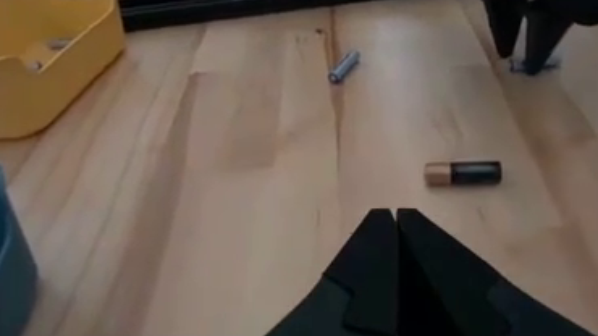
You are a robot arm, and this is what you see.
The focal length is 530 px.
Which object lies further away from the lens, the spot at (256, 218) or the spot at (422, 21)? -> the spot at (422, 21)
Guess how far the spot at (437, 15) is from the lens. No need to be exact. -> 52 centimetres
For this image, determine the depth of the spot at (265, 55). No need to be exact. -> 51 centimetres
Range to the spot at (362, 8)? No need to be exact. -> 56 centimetres
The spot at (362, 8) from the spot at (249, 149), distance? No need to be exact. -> 25 centimetres
